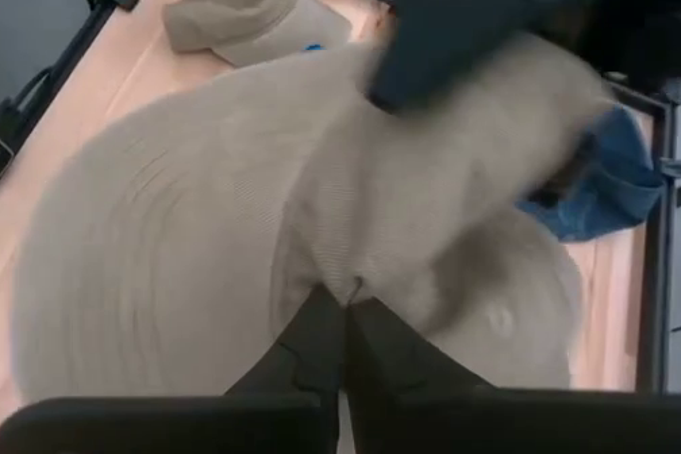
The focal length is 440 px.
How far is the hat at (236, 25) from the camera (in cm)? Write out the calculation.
Actual span ~ 22.0 cm
Opposite edges: (165, 25), (350, 25)
Span in the image = 350 - 165 = 185 px
Distance from the camera = focal length * actual span / span in the image = 440 * 22.0 / 185 = 52.3 cm
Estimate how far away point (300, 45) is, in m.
0.517
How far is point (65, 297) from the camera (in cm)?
13.6
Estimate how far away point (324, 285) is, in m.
0.104
